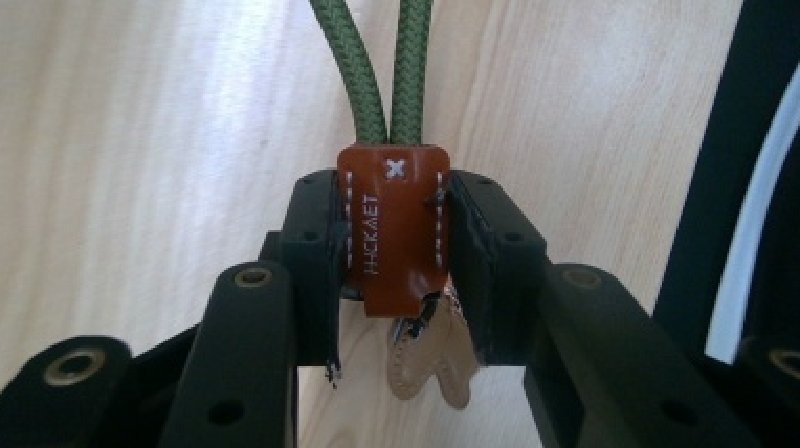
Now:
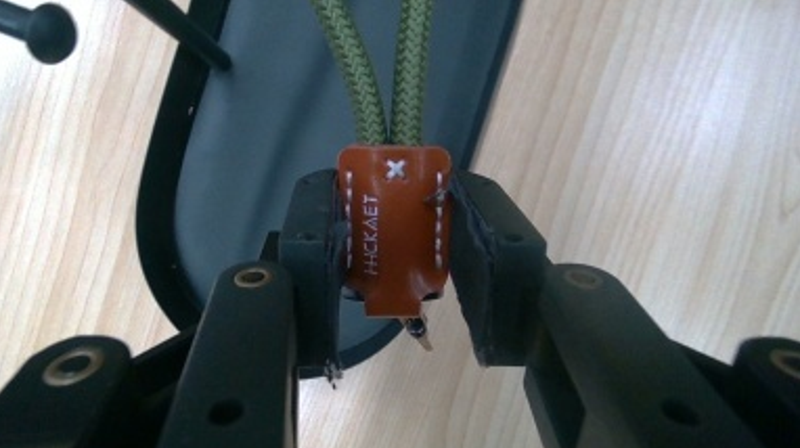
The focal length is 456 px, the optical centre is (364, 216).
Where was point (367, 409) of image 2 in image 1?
out of view
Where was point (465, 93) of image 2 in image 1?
out of view
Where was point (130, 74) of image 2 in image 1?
out of view
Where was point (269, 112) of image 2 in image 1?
out of view
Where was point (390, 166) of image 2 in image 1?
moved
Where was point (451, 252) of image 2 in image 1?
on the gripper
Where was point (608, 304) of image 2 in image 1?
on the gripper
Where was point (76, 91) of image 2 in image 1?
out of view
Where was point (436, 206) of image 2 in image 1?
moved
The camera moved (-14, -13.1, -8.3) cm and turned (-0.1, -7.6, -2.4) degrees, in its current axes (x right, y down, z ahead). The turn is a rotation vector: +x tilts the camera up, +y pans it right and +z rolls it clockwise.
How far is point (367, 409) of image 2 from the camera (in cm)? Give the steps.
Match in image 1: out of view, so can't triangulate
Depth by eye ≈ 25.2 cm
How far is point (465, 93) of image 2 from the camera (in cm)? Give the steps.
Match in image 1: out of view, so can't triangulate
Depth by eye ≈ 24.1 cm
